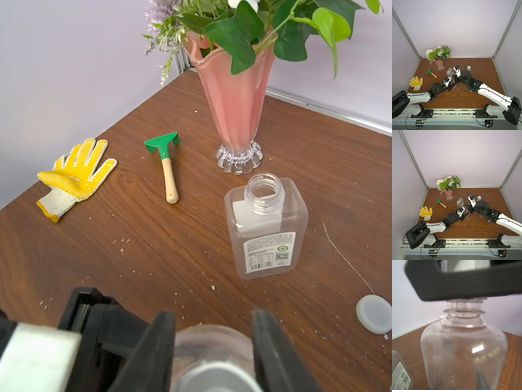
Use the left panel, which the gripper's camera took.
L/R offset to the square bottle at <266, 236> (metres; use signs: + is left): -0.069
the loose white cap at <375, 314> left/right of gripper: right
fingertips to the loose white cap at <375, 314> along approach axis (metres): 0.153
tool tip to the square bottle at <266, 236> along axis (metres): 0.165
